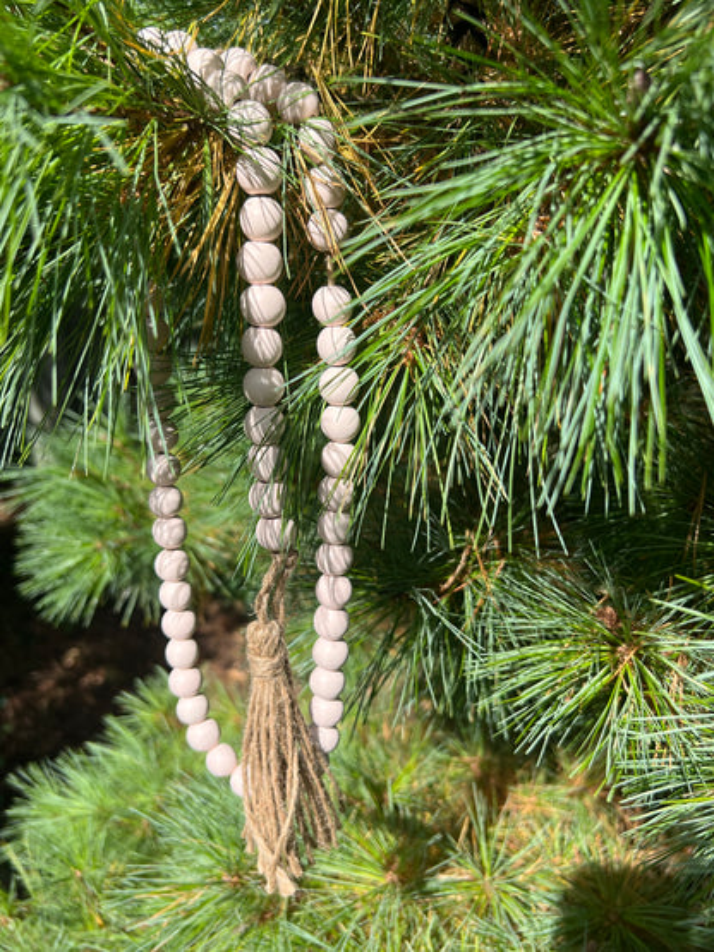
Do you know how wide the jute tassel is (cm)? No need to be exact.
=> 3 centimetres.
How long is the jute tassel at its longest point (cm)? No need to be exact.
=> 13 centimetres.
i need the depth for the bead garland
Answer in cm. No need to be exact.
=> 44 centimetres.
